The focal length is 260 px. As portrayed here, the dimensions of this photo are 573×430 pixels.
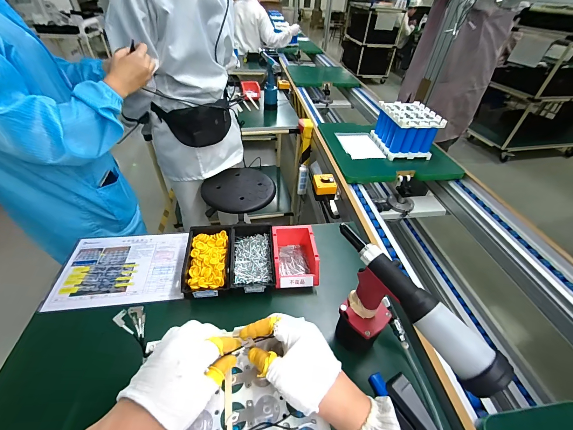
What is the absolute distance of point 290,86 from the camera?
1735 millimetres

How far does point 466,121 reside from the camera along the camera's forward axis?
1463mm

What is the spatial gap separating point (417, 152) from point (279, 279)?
0.81 m

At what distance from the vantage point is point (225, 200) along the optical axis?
1043 millimetres

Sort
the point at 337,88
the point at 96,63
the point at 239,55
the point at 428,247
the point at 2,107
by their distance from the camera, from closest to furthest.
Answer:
1. the point at 2,107
2. the point at 96,63
3. the point at 428,247
4. the point at 337,88
5. the point at 239,55

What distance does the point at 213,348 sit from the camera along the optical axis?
322 millimetres

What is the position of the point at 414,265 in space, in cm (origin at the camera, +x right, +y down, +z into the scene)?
(60.4, 24.0, 121.0)

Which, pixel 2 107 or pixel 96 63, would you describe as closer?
pixel 2 107

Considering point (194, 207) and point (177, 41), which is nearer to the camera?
point (177, 41)

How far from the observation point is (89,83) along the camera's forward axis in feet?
1.86

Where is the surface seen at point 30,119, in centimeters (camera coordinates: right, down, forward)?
(-48.3, -17.9, 48.5)

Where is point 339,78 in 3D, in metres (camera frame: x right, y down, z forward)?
(0.524, -1.335, 2.522)

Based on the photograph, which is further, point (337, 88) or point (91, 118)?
point (337, 88)

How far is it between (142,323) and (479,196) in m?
1.09

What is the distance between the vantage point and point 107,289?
0.60 meters

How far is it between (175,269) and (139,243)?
146 mm

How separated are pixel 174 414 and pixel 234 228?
44.4 cm

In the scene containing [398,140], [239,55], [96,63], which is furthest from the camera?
[239,55]

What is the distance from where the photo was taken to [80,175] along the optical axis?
0.70 metres

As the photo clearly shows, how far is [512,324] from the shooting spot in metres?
2.09

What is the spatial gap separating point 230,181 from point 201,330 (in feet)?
2.81

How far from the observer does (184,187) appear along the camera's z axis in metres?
1.16

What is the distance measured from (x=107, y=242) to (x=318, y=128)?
98.4 cm
